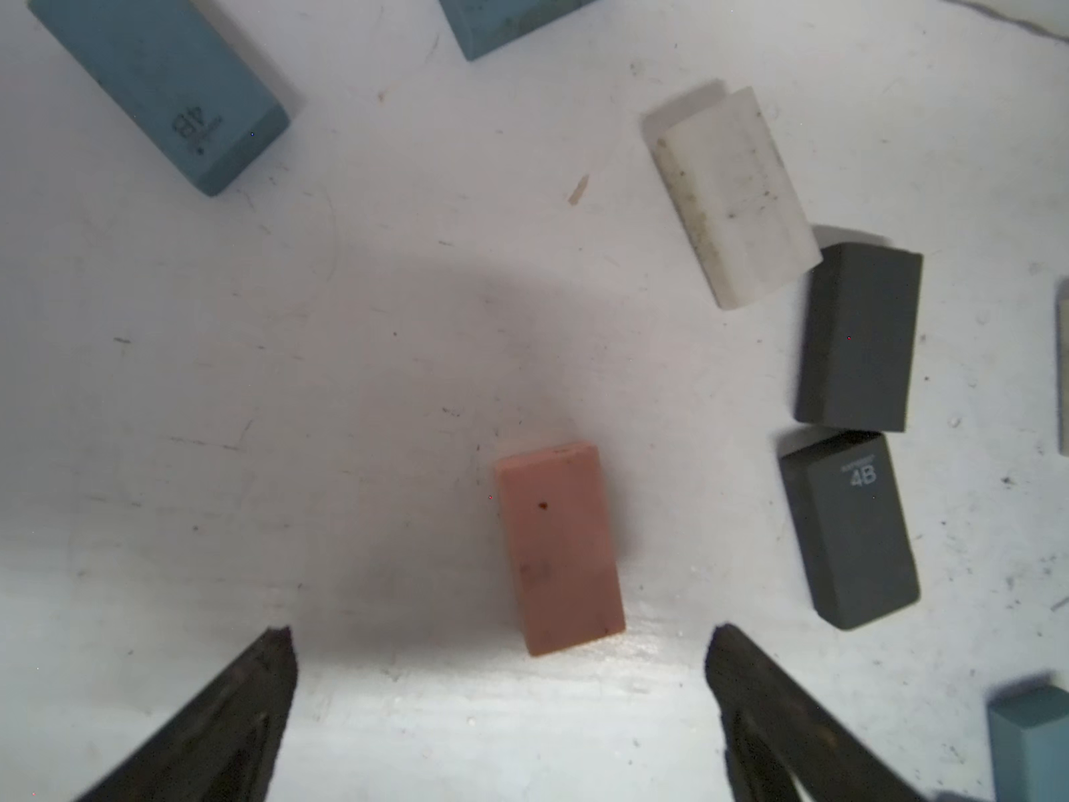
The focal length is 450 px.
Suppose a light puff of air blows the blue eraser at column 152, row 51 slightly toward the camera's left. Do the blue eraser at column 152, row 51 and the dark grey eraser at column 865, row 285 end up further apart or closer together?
further apart
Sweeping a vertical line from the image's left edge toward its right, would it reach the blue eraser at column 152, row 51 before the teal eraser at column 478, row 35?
yes
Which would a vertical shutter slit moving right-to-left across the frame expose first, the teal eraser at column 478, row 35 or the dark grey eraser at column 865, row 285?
the dark grey eraser
